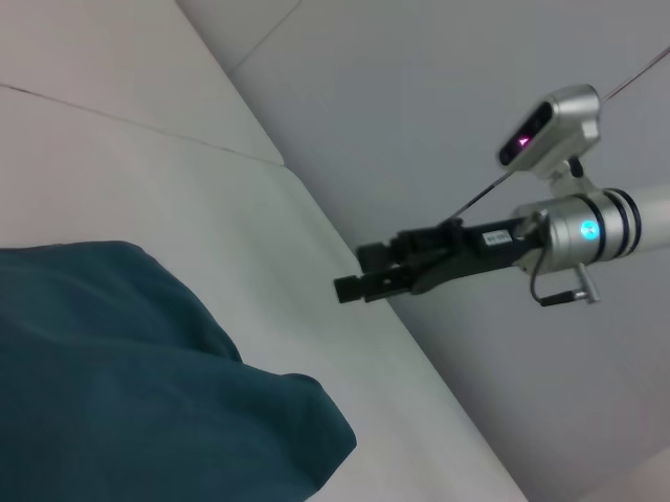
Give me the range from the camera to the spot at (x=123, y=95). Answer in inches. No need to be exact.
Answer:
25 inches
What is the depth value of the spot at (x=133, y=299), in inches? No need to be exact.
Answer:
16 inches
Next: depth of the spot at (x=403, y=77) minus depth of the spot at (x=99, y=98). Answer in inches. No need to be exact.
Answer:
12 inches
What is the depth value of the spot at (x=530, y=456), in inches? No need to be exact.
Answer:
33 inches
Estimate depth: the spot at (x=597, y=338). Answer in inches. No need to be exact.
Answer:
32 inches
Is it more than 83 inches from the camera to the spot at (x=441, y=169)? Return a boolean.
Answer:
False
